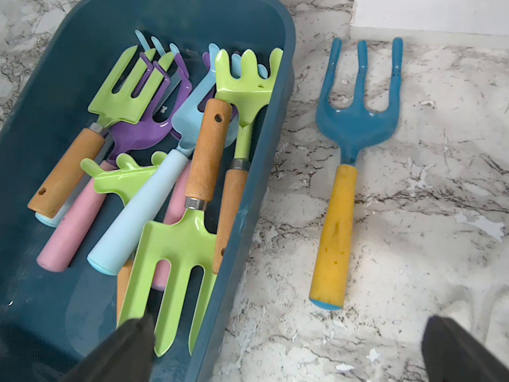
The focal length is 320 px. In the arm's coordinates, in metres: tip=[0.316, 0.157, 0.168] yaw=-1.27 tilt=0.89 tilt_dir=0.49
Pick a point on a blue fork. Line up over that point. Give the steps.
Blue fork: at (358, 128)
Going straight down, the gripper lands at: (327, 319)
Error right in the picture ~ 0.033 m
Error up in the picture ~ 0.137 m
Picture right, in the arm's axes = (cos(yaw), sin(yaw)) = (cos(-1.27), sin(-1.27)) = (0.296, -0.955)
Picture up, in the arm's axes = (-sin(yaw), cos(yaw)) = (0.955, 0.296)
Move = error right * picture right + error up * picture up = 0.033 * (0.296, -0.955) + 0.137 * (0.955, 0.296) = (0.141, 0.009) m
New position = tip + move = (0.316, 0.157) + (0.141, 0.009) = (0.457, 0.166) m
Distance to move = sqrt(0.141**2 + 0.009**2) = 0.141 m
Lined up before the move (within 0.02 m)? 0.141 >= 0.02, so no
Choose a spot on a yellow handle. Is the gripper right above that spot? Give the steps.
Yellow handle: at (332, 263)
Going straight down, the gripper lands at: (327, 319)
Error right in the picture ~ 0.007 m
Error up in the picture ~ 0.036 m
Picture right, in the arm's axes = (cos(yaw), sin(yaw)) = (cos(-1.27), sin(-1.27)) = (0.296, -0.955)
Picture up, in the arm's axes = (-sin(yaw), cos(yaw)) = (0.955, 0.296)
Move = error right * picture right + error up * picture up = 0.007 * (0.296, -0.955) + 0.036 * (0.955, 0.296) = (0.036, 0.004) m
New position = tip + move = (0.316, 0.157) + (0.036, 0.004) = (0.352, 0.161) m
Distance to move = sqrt(0.036**2 + 0.004**2) = 0.036 m
Lined up (within 0.02 m)? 0.036 >= 0.02, so no
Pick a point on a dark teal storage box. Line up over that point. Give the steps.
Dark teal storage box: at (2, 323)
Going straight down, the gripper lands at: (327, 319)
Error right in the picture ~ -0.294 m
Error up in the picture ~ -0.008 m
Picture right, in the arm's axes = (cos(yaw), sin(yaw)) = (cos(-1.27), sin(-1.27)) = (0.296, -0.955)
Picture up, in the arm's axes = (-sin(yaw), cos(yaw)) = (0.955, 0.296)
Move = error right * picture right + error up * picture up = -0.294 * (0.296, -0.955) + (-0.008) * (0.955, 0.296) = (-0.095, 0.278) m
New position = tip + move = (0.316, 0.157) + (-0.095, 0.278) = (0.221, 0.435) m
Distance to move = sqrt((-0.095)**2 + 0.278**2) = 0.294 m
Lined up before the move (within 0.02 m)? 0.294 >= 0.02, so no
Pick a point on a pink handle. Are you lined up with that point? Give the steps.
Pink handle: at (55, 255)
Going straight down, the gripper lands at: (327, 319)
Error right in the picture ~ -0.231 m
Error up in the picture ~ 0.043 m
Picture right, in the arm's axes = (cos(yaw), sin(yaw)) = (cos(-1.27), sin(-1.27)) = (0.296, -0.955)
Picture up, in the arm's axes = (-sin(yaw), cos(yaw)) = (0.955, 0.296)
Move = error right * picture right + error up * picture up = -0.231 * (0.296, -0.955) + 0.043 * (0.955, 0.296) = (-0.027, 0.233) m
New position = tip + move = (0.316, 0.157) + (-0.027, 0.233) = (0.289, 0.390) m
Distance to move = sqrt((-0.027)**2 + 0.233**2) = 0.235 m
Lined up (within 0.02 m)? 0.235 >= 0.02, so no
